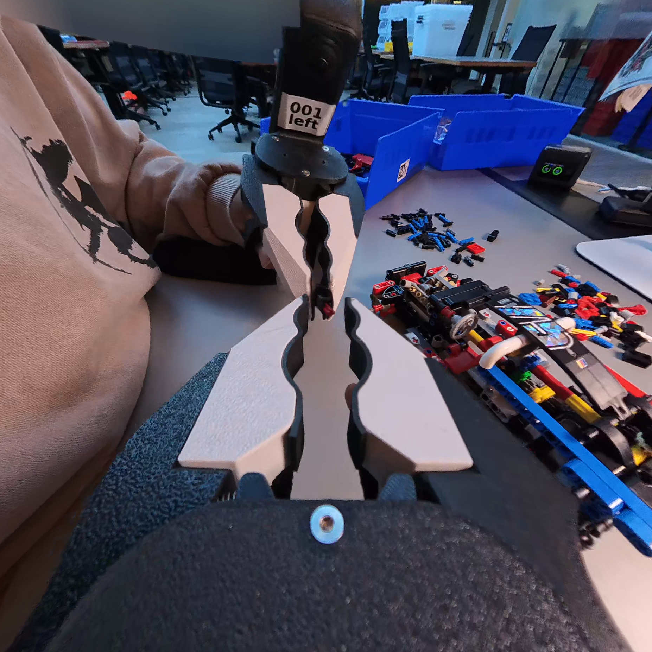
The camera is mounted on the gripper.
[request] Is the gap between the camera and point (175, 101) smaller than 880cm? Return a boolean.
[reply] True
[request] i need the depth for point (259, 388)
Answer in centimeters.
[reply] Maybe 8.2cm.
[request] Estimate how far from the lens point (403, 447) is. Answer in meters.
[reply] It's 0.066m away.
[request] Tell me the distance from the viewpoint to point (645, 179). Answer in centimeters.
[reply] Approximately 253.7cm.
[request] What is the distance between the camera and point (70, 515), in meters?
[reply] Looks like 0.162m.
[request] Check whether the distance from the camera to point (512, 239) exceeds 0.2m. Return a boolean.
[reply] True
